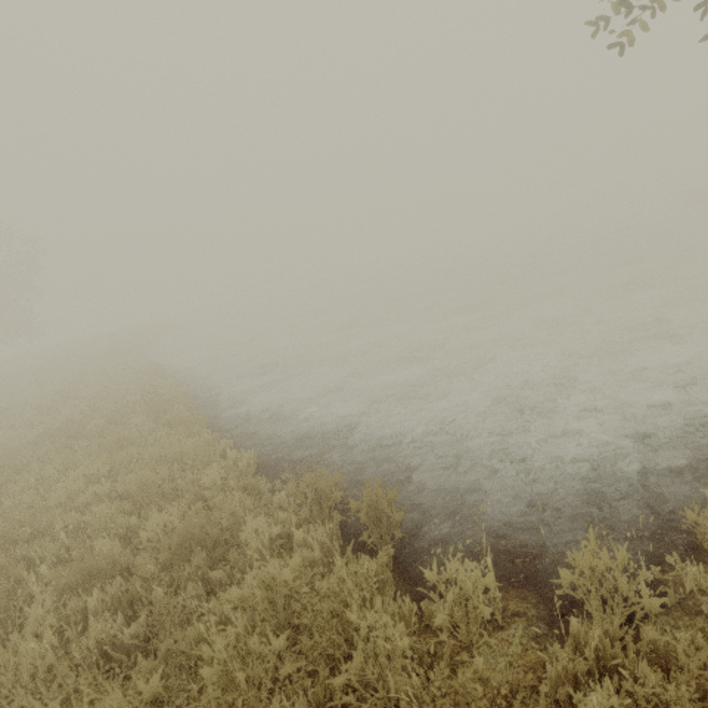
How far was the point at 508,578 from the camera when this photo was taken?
157 inches

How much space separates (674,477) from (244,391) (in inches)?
392

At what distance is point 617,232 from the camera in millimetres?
32710

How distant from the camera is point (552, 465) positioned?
18.4 ft

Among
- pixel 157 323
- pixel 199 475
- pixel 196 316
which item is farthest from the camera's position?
pixel 196 316

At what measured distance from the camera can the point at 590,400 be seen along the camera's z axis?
7220 millimetres

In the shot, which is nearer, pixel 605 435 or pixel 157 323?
pixel 605 435

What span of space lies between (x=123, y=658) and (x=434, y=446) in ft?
14.1

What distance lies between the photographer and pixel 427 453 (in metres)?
6.67

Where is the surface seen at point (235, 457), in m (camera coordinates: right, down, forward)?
(-1.81, 1.58, 7.42)

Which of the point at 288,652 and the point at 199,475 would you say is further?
the point at 199,475

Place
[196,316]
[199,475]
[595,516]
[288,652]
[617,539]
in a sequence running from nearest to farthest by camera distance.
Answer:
[288,652] → [617,539] → [595,516] → [199,475] → [196,316]

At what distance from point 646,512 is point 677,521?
264mm

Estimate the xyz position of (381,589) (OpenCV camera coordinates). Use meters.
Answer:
(0.24, 2.00, 4.13)

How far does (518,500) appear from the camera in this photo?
16.7ft

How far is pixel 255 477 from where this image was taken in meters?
6.61

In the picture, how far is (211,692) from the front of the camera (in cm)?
286

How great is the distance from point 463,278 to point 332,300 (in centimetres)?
933

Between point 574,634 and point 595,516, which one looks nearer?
point 574,634

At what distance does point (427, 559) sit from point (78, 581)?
3.33 metres

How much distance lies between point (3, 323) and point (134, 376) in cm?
2288
